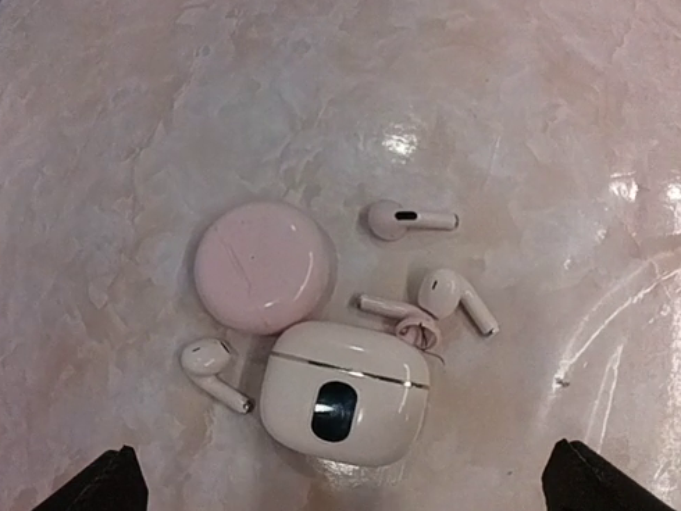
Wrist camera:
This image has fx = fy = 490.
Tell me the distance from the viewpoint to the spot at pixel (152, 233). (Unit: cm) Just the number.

20.0

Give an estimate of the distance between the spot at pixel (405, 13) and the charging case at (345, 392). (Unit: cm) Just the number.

17.7

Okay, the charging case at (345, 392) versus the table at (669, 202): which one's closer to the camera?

charging case

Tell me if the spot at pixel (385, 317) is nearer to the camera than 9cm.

No.

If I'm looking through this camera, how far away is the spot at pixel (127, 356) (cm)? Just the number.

18.4

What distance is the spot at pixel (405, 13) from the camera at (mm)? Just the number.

218

